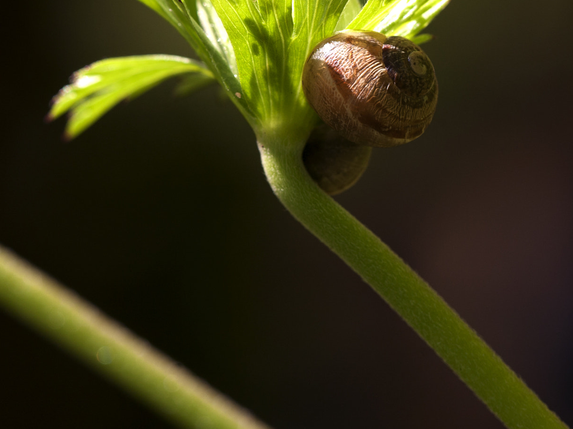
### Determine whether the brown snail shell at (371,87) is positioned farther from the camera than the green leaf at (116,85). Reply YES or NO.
NO

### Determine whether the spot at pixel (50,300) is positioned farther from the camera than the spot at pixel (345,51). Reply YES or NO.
YES

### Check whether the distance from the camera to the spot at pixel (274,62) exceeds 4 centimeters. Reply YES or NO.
YES

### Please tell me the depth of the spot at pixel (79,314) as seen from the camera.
Roughly 10 centimeters.

